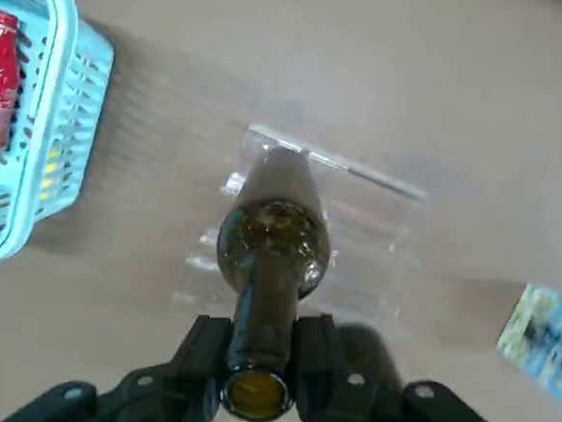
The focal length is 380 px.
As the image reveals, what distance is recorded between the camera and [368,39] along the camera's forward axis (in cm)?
52.5

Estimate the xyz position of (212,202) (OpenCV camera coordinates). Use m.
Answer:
(-0.104, -0.012, 0.575)

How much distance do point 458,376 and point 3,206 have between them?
0.75m

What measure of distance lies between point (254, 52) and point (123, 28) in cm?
18.4

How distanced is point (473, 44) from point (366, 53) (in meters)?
0.15

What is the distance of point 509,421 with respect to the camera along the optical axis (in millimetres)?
647

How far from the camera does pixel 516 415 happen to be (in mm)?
645

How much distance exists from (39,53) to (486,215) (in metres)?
0.70

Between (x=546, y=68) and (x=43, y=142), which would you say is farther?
(x=546, y=68)

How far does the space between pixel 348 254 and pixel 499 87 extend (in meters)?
0.33

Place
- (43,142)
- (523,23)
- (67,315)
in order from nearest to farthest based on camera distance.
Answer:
(43,142) → (523,23) → (67,315)

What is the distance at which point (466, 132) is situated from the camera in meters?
0.55

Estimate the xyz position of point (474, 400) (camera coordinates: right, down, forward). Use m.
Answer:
(0.337, 0.330, 0.639)

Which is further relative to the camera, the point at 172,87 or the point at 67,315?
the point at 67,315

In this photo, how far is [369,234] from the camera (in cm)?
58.2

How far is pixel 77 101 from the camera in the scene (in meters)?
0.47

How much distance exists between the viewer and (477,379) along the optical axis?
63.1 cm

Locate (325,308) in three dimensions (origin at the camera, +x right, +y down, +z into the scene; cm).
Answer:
(7.2, 15.9, 60.6)

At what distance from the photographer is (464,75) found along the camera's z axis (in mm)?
533

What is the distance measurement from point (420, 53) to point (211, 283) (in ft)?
1.52

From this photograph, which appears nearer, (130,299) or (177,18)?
(177,18)

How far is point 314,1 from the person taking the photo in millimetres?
517

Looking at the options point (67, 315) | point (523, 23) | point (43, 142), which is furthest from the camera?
point (67, 315)
